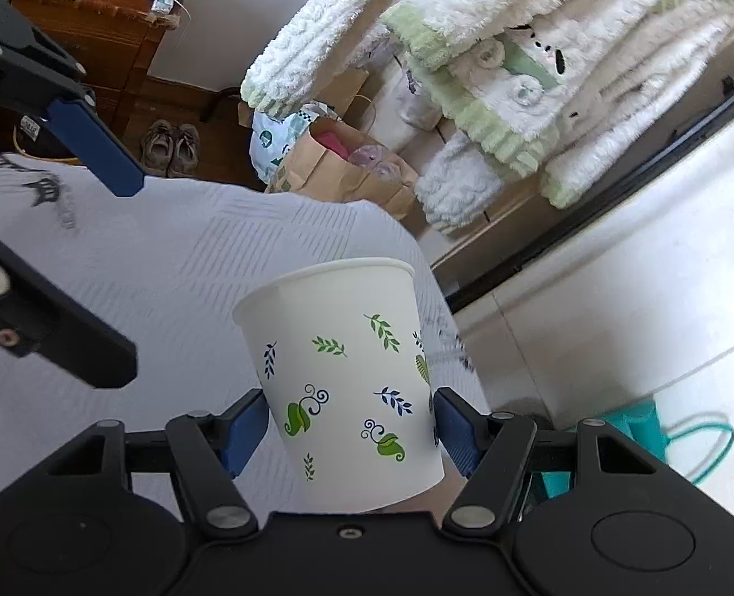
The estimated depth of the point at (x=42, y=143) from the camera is 0.619 m.
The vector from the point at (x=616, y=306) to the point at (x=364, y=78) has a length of 0.998 m.
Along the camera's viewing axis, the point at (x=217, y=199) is 0.274 m out.
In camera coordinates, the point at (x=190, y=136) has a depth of 1.117 m.
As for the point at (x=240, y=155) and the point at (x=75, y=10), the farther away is the point at (x=240, y=155).
